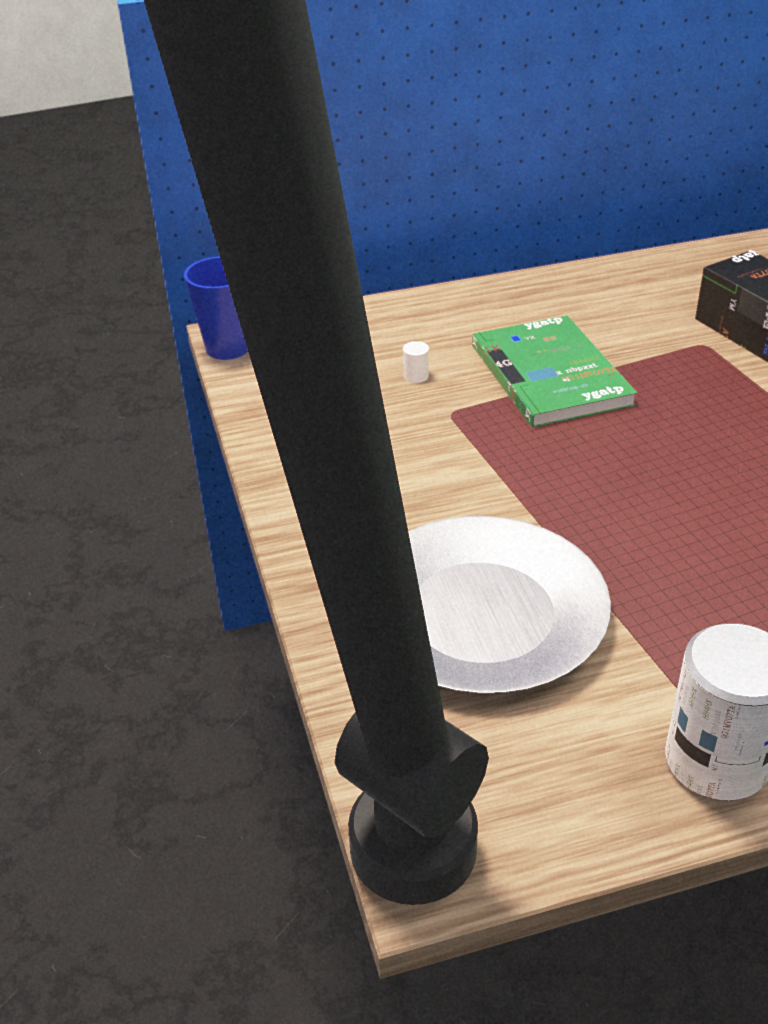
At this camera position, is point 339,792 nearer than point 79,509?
Yes

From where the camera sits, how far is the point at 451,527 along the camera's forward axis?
39.64 inches

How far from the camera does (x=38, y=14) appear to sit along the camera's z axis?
3.496 meters

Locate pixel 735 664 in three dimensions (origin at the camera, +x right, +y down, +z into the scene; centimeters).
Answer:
(23.4, 10.2, 74.9)

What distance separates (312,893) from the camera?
143.8 cm

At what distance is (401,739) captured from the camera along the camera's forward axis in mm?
645

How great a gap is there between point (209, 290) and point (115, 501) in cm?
94.5

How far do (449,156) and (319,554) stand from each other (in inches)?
39.44

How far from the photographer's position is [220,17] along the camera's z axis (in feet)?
1.123

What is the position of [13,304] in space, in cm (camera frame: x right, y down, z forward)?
(-87.8, -49.2, 266.0)

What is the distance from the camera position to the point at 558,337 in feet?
4.117

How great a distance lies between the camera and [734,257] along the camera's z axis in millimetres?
1282

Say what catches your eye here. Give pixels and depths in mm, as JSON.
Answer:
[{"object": "plate", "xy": [506, 602], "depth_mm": 950}, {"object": "book", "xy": [552, 371], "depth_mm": 1202}]

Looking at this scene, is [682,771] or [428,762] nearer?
[428,762]

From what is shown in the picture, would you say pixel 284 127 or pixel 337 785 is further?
pixel 337 785

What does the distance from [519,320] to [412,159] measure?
0.260 meters

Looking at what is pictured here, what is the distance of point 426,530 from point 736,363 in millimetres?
457

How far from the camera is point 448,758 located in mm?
670
